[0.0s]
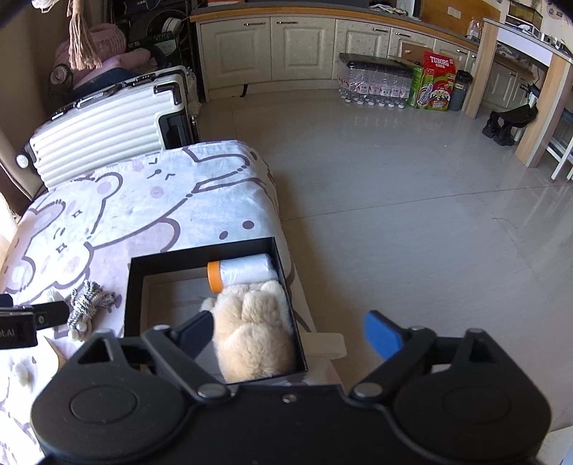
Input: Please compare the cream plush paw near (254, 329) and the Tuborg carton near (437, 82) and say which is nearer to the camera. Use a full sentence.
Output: Of the cream plush paw near (254, 329) and the Tuborg carton near (437, 82), the one in front from the camera's view is the cream plush paw.
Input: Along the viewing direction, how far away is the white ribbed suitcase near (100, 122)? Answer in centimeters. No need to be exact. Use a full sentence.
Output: Along the camera's viewing axis, the white ribbed suitcase near (100, 122) is 47 centimeters out.
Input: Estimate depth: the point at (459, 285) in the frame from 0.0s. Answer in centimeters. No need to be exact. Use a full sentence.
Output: Seen from the camera, the point at (459, 285) in the frame from 0.0s lies at a depth of 57 centimeters.
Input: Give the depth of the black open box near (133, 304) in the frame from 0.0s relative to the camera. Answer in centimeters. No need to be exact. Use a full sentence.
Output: The distance from the camera to the black open box near (133, 304) in the frame from 0.0s is 29 centimeters.
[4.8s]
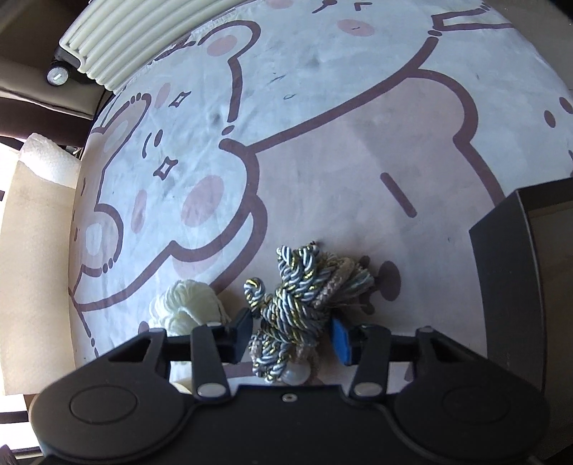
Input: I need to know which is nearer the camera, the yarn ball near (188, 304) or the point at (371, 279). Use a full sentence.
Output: Of the yarn ball near (188, 304) and the point at (371, 279), nearest the camera position is the point at (371, 279).
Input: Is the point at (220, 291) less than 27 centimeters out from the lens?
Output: yes
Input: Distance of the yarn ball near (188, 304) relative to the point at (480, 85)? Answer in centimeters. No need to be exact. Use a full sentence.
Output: Measured point to point, the point at (480, 85) and the yarn ball near (188, 304) are 28 centimeters apart.
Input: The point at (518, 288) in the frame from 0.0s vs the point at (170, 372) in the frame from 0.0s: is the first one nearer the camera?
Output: no
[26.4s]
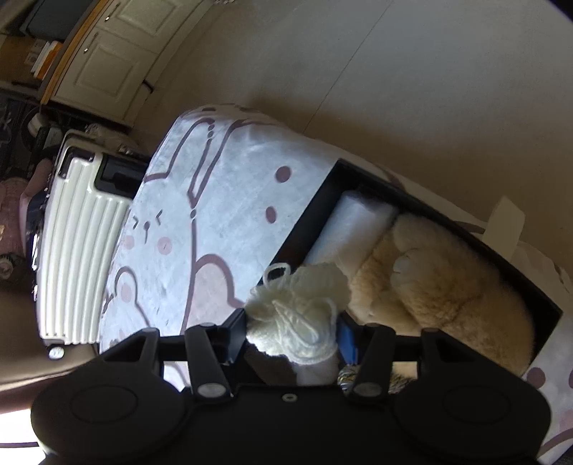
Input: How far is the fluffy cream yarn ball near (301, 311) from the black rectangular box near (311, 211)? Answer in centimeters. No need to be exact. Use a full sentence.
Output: The 3D distance between the fluffy cream yarn ball near (301, 311) and the black rectangular box near (311, 211) comes to 9 centimeters.
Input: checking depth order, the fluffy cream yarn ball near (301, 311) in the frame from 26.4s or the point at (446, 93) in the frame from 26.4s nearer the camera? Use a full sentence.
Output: Of the two, the fluffy cream yarn ball near (301, 311) in the frame from 26.4s and the point at (446, 93) in the frame from 26.4s, the one nearest the camera is the fluffy cream yarn ball near (301, 311) in the frame from 26.4s.
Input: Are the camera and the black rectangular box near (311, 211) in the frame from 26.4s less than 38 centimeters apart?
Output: yes
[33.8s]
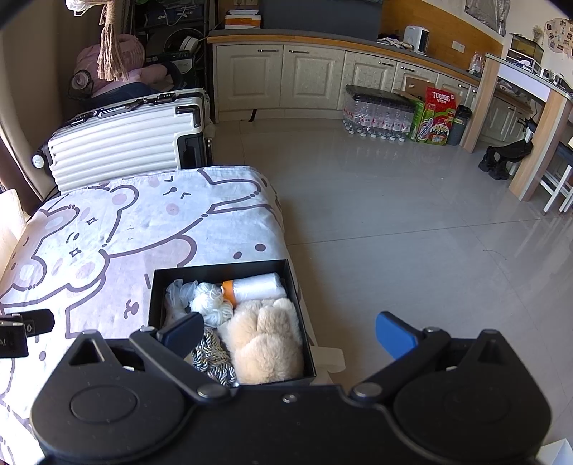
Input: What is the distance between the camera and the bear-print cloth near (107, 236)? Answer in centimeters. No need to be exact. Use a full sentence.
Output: The camera sees the bear-print cloth near (107, 236) at a depth of 47 centimeters.
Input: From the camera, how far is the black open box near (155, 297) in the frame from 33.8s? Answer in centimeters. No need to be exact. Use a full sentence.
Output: The camera is separated from the black open box near (155, 297) in the frame from 33.8s by 33 centimeters.
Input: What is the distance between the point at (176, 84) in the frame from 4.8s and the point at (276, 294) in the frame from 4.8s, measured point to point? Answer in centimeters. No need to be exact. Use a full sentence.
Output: The point at (276, 294) in the frame from 4.8s lies at a distance from the point at (176, 84) in the frame from 4.8s of about 32 centimeters.
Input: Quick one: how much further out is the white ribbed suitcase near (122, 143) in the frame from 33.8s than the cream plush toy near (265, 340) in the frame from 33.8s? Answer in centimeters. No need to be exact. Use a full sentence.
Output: Along the optical axis, the white ribbed suitcase near (122, 143) in the frame from 33.8s is offset behind the cream plush toy near (265, 340) in the frame from 33.8s by 26 centimeters.
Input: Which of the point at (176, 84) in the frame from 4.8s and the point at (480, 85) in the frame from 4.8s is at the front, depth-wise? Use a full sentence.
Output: Comparing how far the point at (176, 84) in the frame from 4.8s and the point at (480, 85) in the frame from 4.8s are from the camera, the nearer is the point at (480, 85) in the frame from 4.8s.
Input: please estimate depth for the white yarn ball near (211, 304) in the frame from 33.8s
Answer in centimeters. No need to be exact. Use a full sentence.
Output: Relative to the camera, the white yarn ball near (211, 304) in the frame from 33.8s sits at a depth of 34 centimeters.
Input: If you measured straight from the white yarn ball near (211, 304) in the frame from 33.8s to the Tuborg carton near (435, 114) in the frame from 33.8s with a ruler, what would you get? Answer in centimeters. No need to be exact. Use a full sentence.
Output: The direct distance between the white yarn ball near (211, 304) in the frame from 33.8s and the Tuborg carton near (435, 114) in the frame from 33.8s works out to 160 centimeters.
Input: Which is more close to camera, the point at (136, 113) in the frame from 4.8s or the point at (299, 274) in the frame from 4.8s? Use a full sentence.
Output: Between the point at (136, 113) in the frame from 4.8s and the point at (299, 274) in the frame from 4.8s, the lens is nearest to the point at (299, 274) in the frame from 4.8s.
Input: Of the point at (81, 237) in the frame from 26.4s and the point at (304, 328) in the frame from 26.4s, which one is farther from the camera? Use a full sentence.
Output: As for the point at (304, 328) in the frame from 26.4s and the point at (81, 237) in the frame from 26.4s, the farther away is the point at (81, 237) in the frame from 26.4s.
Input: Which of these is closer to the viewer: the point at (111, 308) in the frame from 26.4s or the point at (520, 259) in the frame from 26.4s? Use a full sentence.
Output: Weighing the point at (111, 308) in the frame from 26.4s against the point at (520, 259) in the frame from 26.4s for camera distance, the nearer is the point at (520, 259) in the frame from 26.4s.
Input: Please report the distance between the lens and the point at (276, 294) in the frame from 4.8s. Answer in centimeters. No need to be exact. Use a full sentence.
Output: Relative to the camera, the point at (276, 294) in the frame from 4.8s sits at a depth of 13 centimeters.
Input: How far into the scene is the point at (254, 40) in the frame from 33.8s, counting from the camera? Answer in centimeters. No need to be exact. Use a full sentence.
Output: In camera coordinates, the point at (254, 40) in the frame from 33.8s has a depth of 104 centimeters.
